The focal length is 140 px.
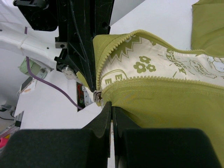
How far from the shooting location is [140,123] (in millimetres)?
124

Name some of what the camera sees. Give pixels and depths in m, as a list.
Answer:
- zip slider [97, 97]: 0.153 m

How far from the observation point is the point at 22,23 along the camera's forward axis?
0.285m

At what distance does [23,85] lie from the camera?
2.932 ft

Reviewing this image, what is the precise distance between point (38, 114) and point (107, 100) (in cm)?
62.3

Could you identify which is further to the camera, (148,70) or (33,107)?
(33,107)

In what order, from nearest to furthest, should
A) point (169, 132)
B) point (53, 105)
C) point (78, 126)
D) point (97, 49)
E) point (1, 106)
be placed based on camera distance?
point (169, 132)
point (97, 49)
point (78, 126)
point (53, 105)
point (1, 106)

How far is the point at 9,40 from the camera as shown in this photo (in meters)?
0.368

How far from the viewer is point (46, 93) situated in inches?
27.08

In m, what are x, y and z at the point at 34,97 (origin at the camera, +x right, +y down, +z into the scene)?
(-0.432, 0.066, 0.740)

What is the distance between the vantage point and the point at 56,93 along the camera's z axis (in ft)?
2.091

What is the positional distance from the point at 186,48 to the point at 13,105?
1.285 metres

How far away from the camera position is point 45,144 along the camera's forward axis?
0.032 metres

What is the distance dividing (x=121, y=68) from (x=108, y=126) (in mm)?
69

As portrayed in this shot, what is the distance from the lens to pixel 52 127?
0.537 m

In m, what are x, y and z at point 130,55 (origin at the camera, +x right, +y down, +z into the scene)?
(0.017, -0.031, 0.143)

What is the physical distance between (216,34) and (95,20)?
1.007 ft

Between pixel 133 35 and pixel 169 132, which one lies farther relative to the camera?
pixel 133 35
